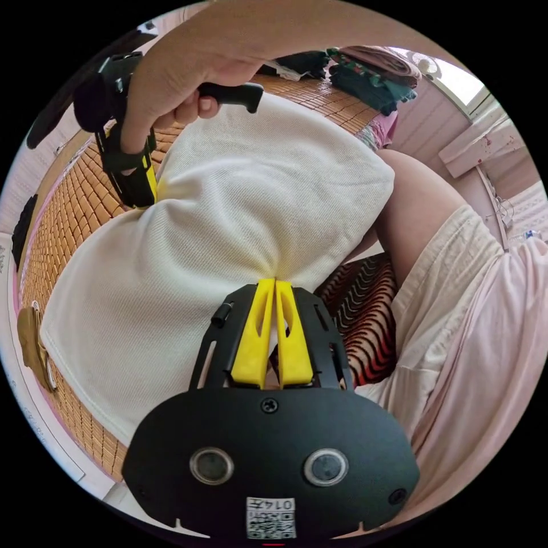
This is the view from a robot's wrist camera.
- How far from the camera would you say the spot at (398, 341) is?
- 0.184 meters.
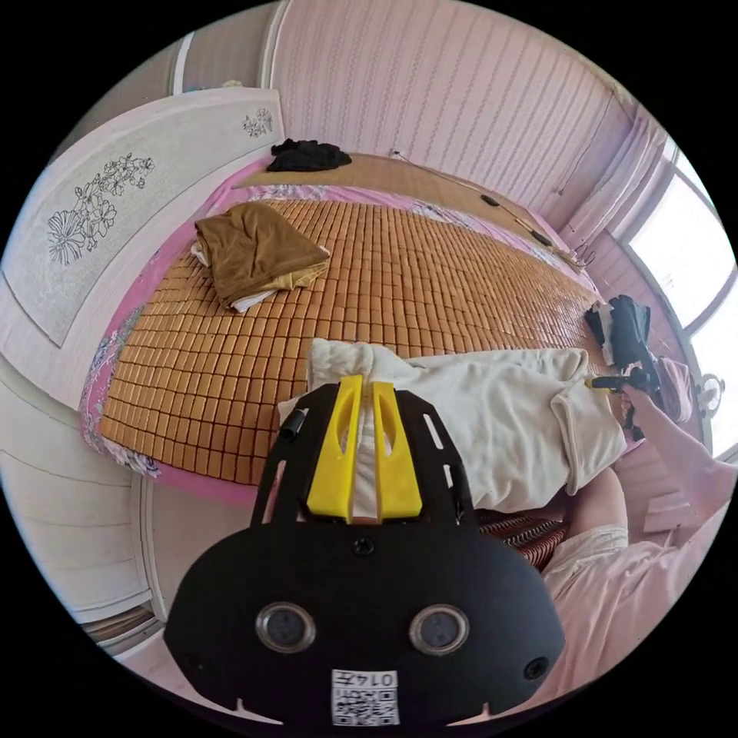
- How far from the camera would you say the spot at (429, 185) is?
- 0.901 meters.
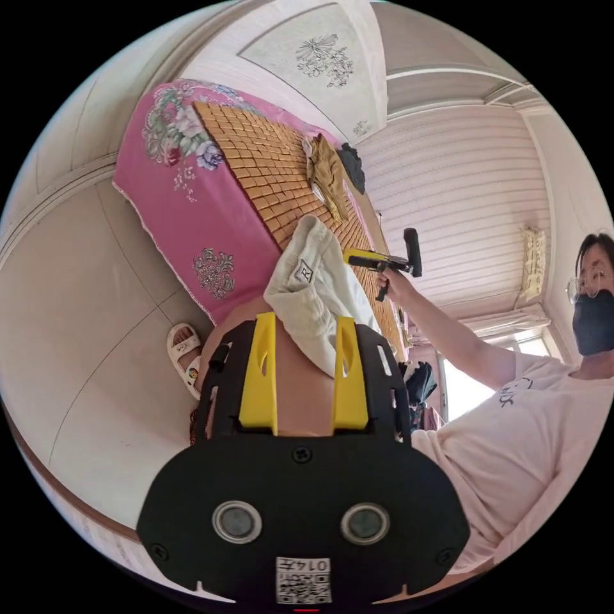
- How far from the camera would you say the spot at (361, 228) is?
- 0.957 meters.
